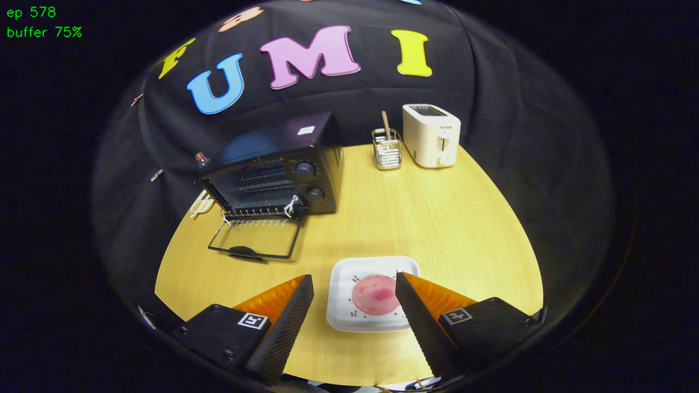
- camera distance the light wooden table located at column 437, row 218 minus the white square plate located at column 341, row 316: 0.112 m
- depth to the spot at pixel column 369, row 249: 0.331 m
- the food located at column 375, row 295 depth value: 0.257 m
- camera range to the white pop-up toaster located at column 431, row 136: 0.397 m
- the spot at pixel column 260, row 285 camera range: 0.301 m
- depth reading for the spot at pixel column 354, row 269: 0.302 m
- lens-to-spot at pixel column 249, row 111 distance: 0.566 m
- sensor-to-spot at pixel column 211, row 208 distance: 0.537 m
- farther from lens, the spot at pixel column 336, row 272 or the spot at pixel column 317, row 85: the spot at pixel column 317, row 85
